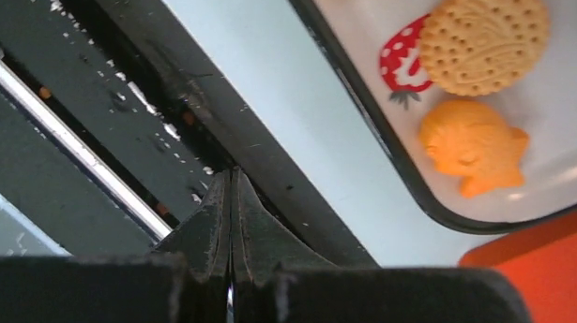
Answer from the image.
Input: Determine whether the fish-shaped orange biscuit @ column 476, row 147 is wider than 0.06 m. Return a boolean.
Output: false
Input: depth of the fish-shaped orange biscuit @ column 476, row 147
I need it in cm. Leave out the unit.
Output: 18.2
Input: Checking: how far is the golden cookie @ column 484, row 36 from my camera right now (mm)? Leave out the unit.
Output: 163
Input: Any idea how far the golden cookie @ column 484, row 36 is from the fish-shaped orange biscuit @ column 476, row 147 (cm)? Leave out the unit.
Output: 5.1
